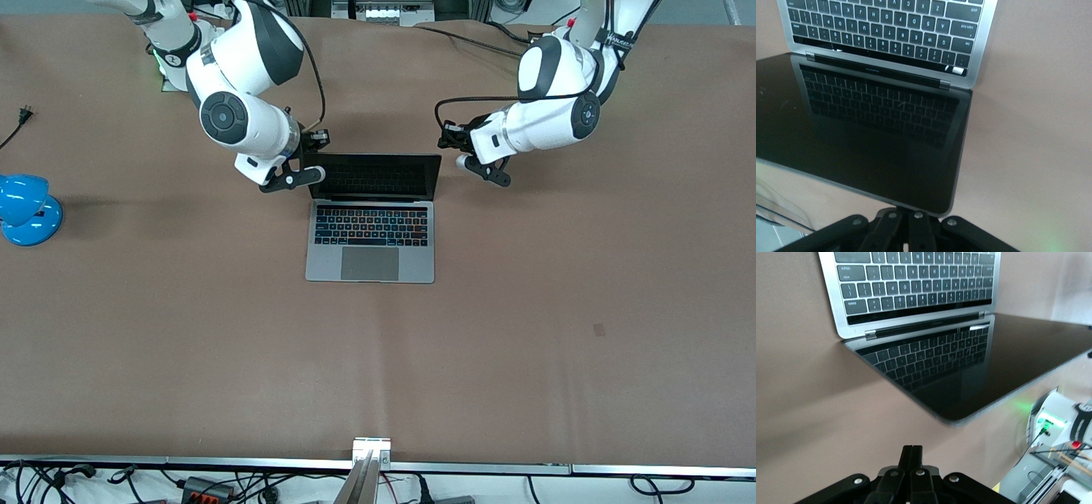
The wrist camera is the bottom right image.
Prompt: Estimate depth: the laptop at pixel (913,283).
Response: 11 in.

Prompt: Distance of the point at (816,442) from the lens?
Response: 11 in.

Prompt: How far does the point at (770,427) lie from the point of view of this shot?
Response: 9 in.

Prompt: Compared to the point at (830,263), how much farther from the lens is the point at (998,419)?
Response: 14 in.

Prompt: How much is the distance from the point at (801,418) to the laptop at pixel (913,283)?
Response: 9 in.

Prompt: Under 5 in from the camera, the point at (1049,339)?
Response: No.

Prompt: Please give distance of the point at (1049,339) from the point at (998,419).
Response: 14 in.

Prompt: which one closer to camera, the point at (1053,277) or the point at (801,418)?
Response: The point at (801,418).

